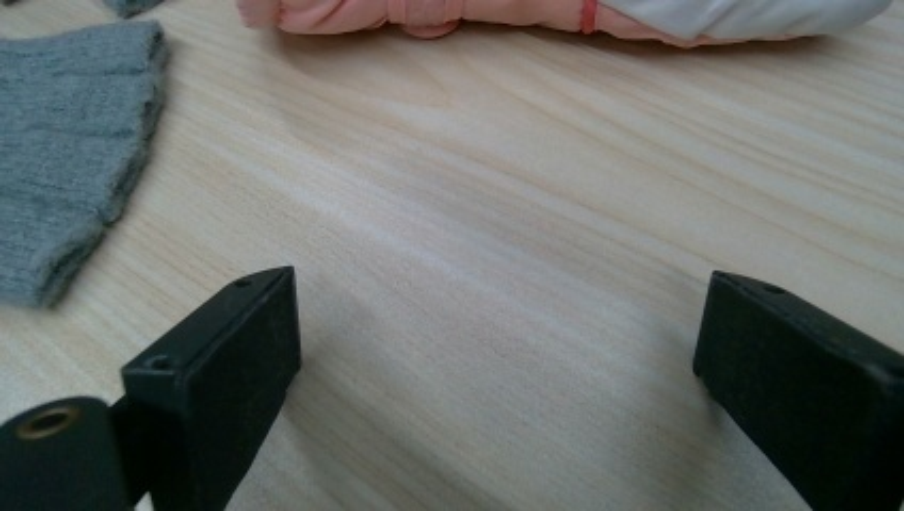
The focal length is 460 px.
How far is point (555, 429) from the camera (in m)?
0.094
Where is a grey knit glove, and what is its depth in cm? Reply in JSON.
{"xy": [84, 75], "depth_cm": 13.1}
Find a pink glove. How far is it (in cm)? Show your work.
Location: (679, 22)
Edge pixels: (244, 23), (862, 23)
Apparent span = 862 - 244 = 618 px
Real span ≈ 17.4 cm
Depth = focal length · real span / apparent span = 460 · 17.4 / 618 = 13.0 cm
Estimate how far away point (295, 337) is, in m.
0.086
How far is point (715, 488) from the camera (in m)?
0.088
